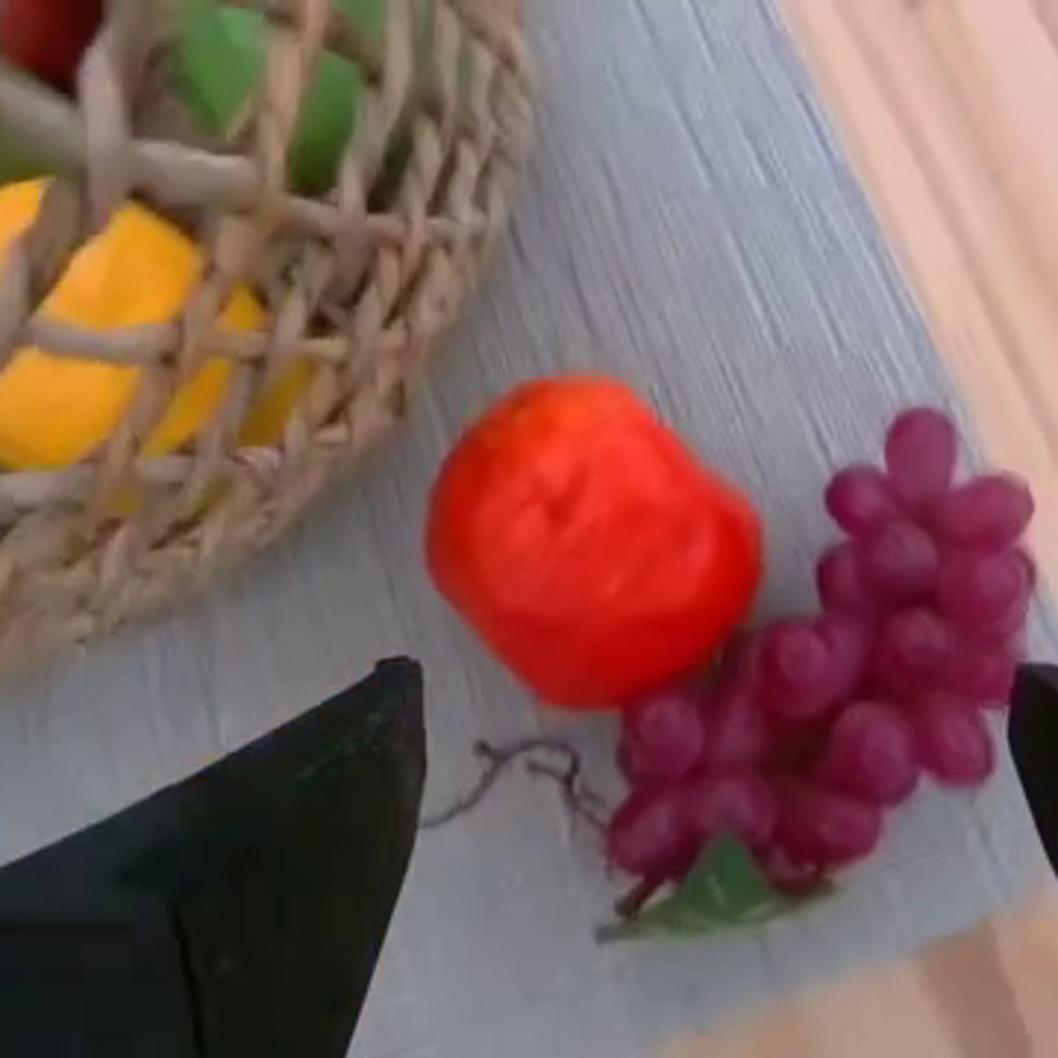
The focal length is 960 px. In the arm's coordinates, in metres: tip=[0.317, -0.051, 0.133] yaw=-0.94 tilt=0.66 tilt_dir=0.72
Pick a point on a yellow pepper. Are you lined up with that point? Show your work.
Yellow pepper: at (45, 409)
Going straight down, the gripper lands at: (724, 756)
Error right in the image: about -0.109 m
Error up in the image: about 0.050 m
Image right, in the arm's axes = (cos(yaw), sin(yaw)) = (cos(-0.94), sin(-0.94)) = (0.590, -0.808)
Image up, in the arm's axes = (-sin(yaw), cos(yaw)) = (0.808, 0.590)
Move = error right * image right + error up * image up = -0.109 * (0.590, -0.808) + 0.050 * (0.808, 0.590) = (-0.024, 0.118) m
Goal = tip + move = (0.317, -0.051) + (-0.024, 0.118) = (0.293, 0.067) m
Length of the move = sqrt((-0.024)^2 + 0.118^2) = 0.120 m
Lined up (within 0.02 m)? 0.120 >= 0.02, so no
